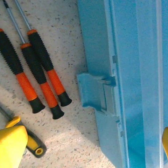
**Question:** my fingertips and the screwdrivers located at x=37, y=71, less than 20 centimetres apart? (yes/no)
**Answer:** Yes.

